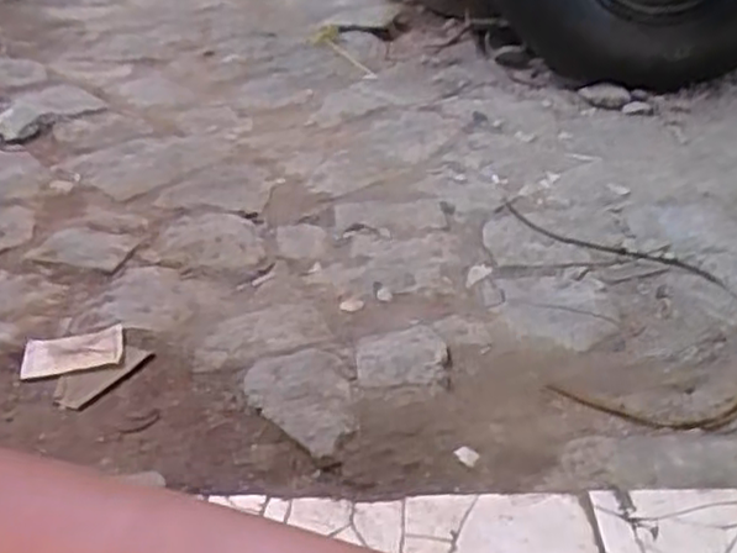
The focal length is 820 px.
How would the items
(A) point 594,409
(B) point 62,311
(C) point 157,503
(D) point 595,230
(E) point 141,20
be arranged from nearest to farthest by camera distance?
1. (C) point 157,503
2. (A) point 594,409
3. (B) point 62,311
4. (D) point 595,230
5. (E) point 141,20

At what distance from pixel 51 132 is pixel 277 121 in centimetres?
38.4

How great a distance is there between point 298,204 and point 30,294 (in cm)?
42.9

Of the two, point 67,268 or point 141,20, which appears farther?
point 141,20

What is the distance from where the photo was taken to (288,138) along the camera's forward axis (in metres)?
1.47

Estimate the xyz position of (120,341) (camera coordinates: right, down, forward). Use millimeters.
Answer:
(-305, 80, 1028)

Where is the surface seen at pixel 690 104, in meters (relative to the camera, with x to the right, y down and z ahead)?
(0.575, -0.307, 1.440)

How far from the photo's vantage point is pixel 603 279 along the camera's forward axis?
44.56 inches

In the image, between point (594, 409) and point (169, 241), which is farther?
point (169, 241)

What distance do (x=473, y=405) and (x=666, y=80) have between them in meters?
0.81

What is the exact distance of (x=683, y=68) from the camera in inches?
55.60

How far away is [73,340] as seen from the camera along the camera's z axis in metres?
1.04

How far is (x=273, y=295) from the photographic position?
3.628ft

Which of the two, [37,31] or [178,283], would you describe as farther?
[37,31]

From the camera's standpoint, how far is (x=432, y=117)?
1.49m

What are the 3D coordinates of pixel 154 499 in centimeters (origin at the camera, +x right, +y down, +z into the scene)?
(-5.9, 6.2, 23.0)

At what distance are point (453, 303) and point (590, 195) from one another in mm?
336

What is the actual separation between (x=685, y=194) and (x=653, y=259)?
0.633ft

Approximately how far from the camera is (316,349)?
3.301ft

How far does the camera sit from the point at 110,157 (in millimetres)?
1374

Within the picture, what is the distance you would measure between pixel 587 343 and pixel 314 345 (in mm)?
350

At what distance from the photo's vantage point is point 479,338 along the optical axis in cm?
104.8

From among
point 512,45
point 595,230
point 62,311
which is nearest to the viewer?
point 62,311
